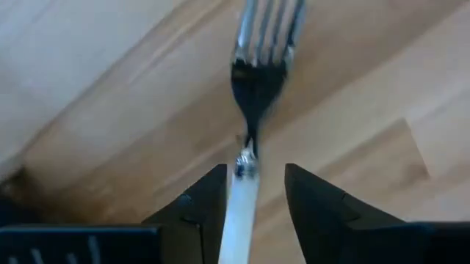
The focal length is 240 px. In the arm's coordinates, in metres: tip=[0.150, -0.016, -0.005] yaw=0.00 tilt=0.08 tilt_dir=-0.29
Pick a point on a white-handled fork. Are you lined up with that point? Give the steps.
White-handled fork: at (239, 209)
Spot straight below the gripper: (257, 170)
Offset right in the picture ≈ -0.009 m
Offset up in the picture ≈ -0.022 m
Picture right, in the arm's axes = (cos(yaw), sin(yaw)) = (cos(0.00), sin(0.00)) = (1.000, 0.000)
Picture up, in the arm's axes = (-sin(yaw), cos(yaw)) = (0.000, 1.000)
Move = offset right * picture right + offset up * picture up = -0.009 * (1.000, 0.000) + (-0.022) * (0.000, 1.000) = (-0.009, -0.022) m
New position = tip + move = (0.150, -0.016) + (-0.009, -0.022) = (0.141, -0.038) m
Distance to move = sqrt((-0.009)^2 + (-0.022)^2) = 0.024 m
Lined up (within 0.02 m)? 0.024 >= 0.02, so no
